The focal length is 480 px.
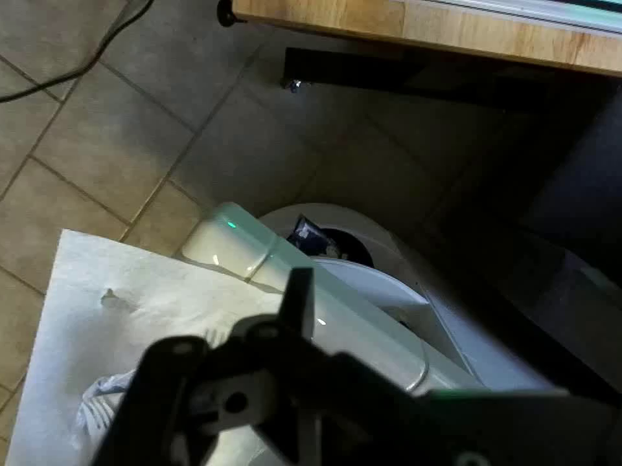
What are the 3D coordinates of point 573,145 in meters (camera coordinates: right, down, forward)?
(0.473, -0.159, 0.823)

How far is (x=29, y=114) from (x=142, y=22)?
1.232 feet

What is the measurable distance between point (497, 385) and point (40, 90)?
1.281 m

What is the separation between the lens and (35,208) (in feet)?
4.374

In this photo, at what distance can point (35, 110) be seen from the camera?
127.6 centimetres

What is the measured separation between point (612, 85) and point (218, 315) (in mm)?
823

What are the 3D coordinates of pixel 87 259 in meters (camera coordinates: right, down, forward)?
(-0.153, 0.019, 0.344)

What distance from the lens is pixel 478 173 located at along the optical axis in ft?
4.152

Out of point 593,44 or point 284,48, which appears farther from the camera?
point 284,48

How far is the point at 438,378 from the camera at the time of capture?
0.370 meters

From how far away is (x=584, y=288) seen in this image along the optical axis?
0.142 meters

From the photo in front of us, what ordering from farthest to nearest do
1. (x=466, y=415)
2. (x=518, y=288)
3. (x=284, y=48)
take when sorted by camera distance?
(x=284, y=48), (x=518, y=288), (x=466, y=415)

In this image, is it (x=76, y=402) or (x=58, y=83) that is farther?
(x=58, y=83)

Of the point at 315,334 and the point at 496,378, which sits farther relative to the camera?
the point at 496,378

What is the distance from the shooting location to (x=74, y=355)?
0.353m

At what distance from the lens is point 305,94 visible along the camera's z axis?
1.236m

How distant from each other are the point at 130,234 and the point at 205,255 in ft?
3.529

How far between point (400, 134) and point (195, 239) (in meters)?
0.994

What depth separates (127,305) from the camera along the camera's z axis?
0.350 metres

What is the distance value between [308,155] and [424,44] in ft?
2.532

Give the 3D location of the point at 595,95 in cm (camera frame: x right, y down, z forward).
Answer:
(53.2, -25.8, 84.9)

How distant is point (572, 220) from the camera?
838mm

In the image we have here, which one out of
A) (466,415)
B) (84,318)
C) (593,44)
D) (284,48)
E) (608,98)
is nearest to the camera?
(466,415)
